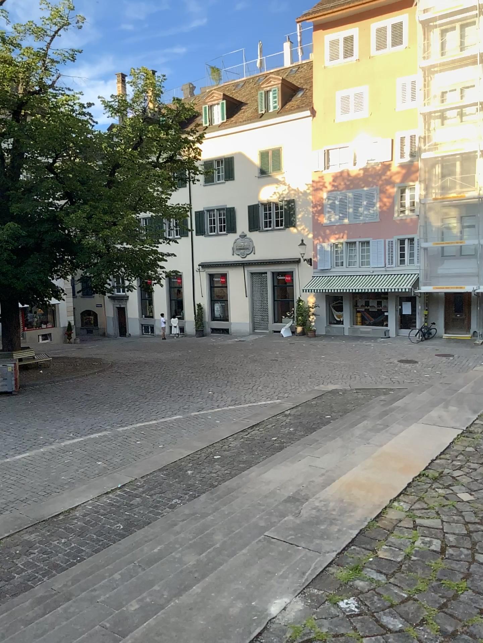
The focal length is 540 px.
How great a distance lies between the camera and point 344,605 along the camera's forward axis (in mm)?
1921

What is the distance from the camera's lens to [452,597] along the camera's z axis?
78.3 inches

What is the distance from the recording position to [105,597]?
2.49 m

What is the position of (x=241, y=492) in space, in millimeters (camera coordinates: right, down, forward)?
(8, 1298, 3904)

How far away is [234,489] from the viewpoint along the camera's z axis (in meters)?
4.19

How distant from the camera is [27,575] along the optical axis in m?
3.89

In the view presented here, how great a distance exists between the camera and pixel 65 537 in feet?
15.6

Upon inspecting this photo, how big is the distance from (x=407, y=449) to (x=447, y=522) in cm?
88

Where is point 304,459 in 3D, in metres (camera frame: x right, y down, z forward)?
(0.52, 1.18, 4.34)

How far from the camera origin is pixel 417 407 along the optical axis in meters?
4.55

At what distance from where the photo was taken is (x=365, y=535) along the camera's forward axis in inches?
95.6

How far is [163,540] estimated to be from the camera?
11.0 feet

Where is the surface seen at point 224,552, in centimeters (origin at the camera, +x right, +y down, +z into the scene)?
(-8, 111, 250)

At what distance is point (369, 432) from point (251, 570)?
2.43m
